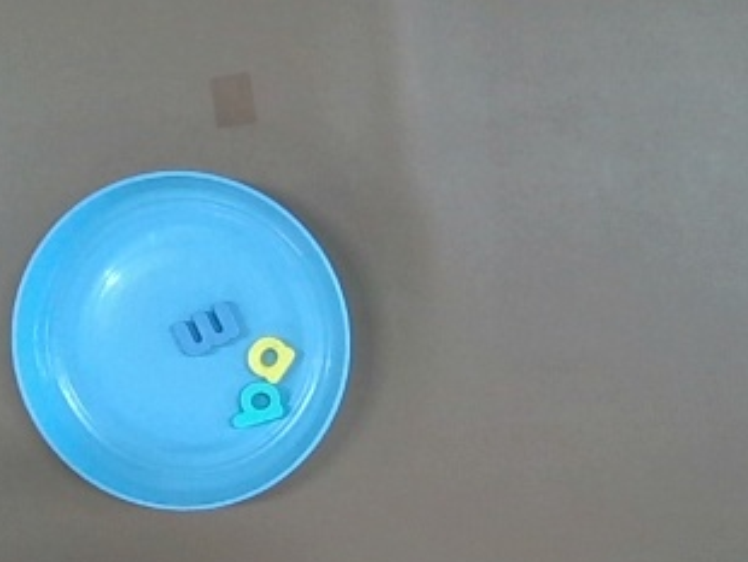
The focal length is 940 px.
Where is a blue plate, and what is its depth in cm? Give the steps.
Pixel: (155, 290)
Edge pixels: (13, 340), (348, 340)
Size in the image = 348 − 13 = 335 px
Real size ≈ 19.7 cm
Distance from the camera = focal length × real size ÷ size in the image = 940 × 19.7 ÷ 335 = 55.3 cm
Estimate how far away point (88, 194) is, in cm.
56.2
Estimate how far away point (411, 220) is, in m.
0.56
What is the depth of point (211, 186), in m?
0.54
